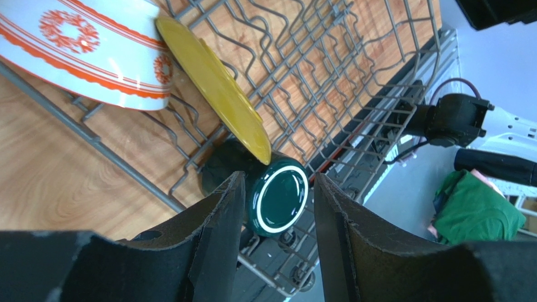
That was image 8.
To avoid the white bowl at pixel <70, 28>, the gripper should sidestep right.
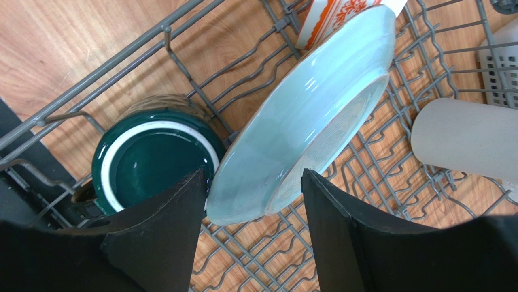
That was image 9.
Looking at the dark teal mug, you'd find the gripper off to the right in this shot.
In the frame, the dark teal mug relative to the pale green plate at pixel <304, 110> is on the left.
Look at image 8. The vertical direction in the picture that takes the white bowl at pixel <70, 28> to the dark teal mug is down.
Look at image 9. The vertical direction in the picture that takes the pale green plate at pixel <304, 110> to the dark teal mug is down.
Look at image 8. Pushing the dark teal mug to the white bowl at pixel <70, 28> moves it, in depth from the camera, closer
